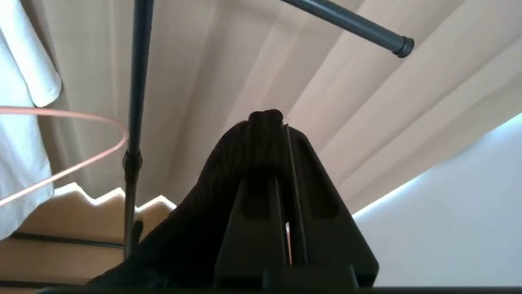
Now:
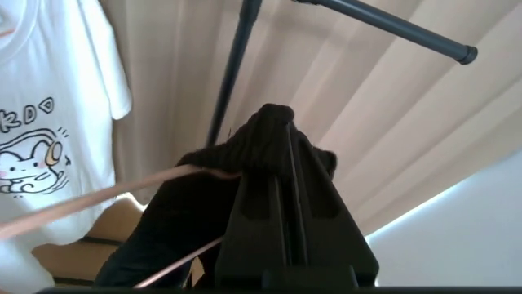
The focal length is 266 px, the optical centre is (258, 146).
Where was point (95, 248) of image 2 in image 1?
[35, 245]
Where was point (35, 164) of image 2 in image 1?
out of view
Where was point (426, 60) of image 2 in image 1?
[380, 51]
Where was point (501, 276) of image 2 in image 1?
[446, 269]
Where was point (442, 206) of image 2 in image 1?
[399, 200]
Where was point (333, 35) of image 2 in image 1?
[282, 20]
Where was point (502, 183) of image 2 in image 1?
[454, 179]
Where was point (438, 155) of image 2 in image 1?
[395, 150]
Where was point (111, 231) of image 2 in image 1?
[55, 227]
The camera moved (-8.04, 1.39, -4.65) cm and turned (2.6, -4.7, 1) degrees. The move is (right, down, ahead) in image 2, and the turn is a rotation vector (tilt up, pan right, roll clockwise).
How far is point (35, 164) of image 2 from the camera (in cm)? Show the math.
In image 1: out of view, so can't triangulate
Depth ≈ 53.5 cm
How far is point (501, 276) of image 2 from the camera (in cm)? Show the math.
In image 1: (446, 269)
Lens distortion: small
Corrected for the turn = (446, 269) rotated by (-2.6, 4.7, -1) degrees = (488, 289)
Disparity in x = 488 - 501 = -13 px
Pixels from centre = 488 - 258 = 230 px
Depth = (focal length · move right - pixels from centre · move ahead) / disparity = (266 · (-8.04) - 230 · (-4.65)) / (-13) = (-2138.64 - (-1069.5)) / (-13) = -1069.14 / (-13) = 82.2 cm
